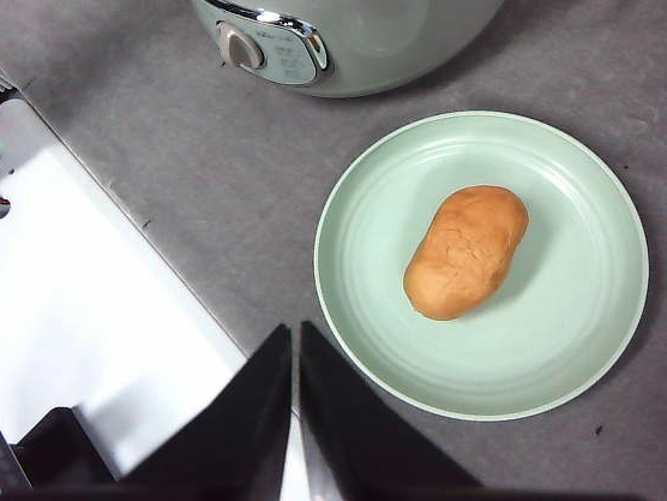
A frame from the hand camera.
Between the green plate at 553,329 and the potato at 460,263, the distance is 0.078 metres.
A grasp on the potato at 460,263 requires a jaw opening of about 0.050 metres.
The actual length of the potato at 460,263 is close to 0.089 metres.
The image puts the green plate at 553,329 at a depth of 0.334 metres.
From where the picture was taken, the potato at 460,263 is about 0.315 metres away.
